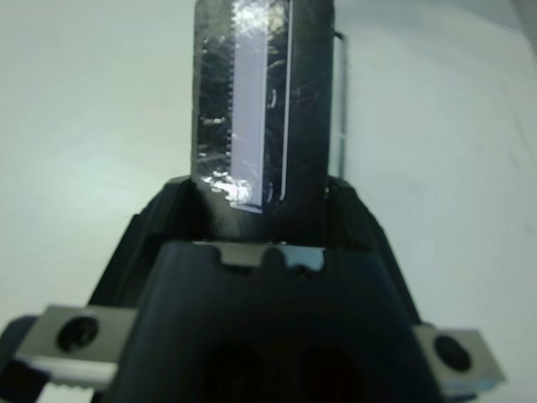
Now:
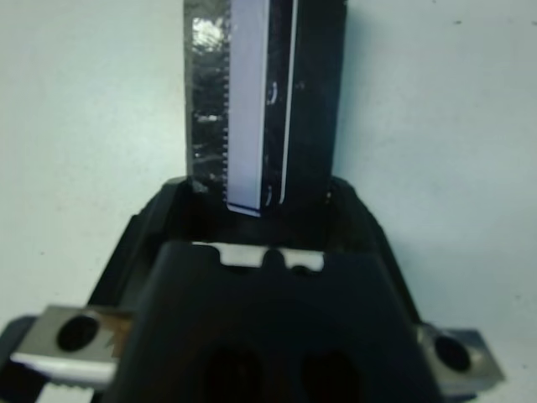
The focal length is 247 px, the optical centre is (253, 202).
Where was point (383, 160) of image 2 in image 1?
[376, 159]
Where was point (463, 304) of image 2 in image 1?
[443, 268]
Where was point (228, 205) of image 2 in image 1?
moved
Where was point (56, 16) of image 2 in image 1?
[154, 27]
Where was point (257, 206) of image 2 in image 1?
moved
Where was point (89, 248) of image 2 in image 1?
[140, 185]
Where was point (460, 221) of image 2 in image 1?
[430, 205]
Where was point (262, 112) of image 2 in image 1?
moved
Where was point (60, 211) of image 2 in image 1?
[121, 151]
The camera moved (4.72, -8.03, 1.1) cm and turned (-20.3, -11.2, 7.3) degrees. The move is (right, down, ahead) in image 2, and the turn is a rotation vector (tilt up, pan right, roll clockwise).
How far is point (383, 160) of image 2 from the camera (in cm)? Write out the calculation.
In image 1: (376, 159)
Lens distortion: small
Without the rotation = (376, 159) rotated by (20.3, 11.2, -7.3) degrees = (457, 18)
Shift in y = 18 − 160 = -142 px
Pixels from centre = 18 − 202 = -184 px
Depth = (focal length × move down − pixels from centre × move ahead) ÷ shift = (247 × (-8.03) − (-184) × 1.1) ÷ (-142) = (-1983.41 − (-202.4)) ÷ (-142) = -1781.01 ÷ (-142) = 12.5 cm
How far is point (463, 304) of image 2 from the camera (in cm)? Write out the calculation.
In image 1: (443, 268)
Lens distortion: small
Without the rotation = (443, 268) rotated by (20.3, 11.2, -7.3) degrees = (533, 150)
Shift in y = 150 − 304 = -154 px
Pixels from centre = 150 − 202 = -52 px
Depth = (focal length × move down − pixels from centre × move ahead) ÷ shift = (247 × (-8.03) − (-52) × 1.1) ÷ (-154) = (-1983.41 − (-57.2)) ÷ (-154) = -1926.21 ÷ (-154) = 12.5 cm
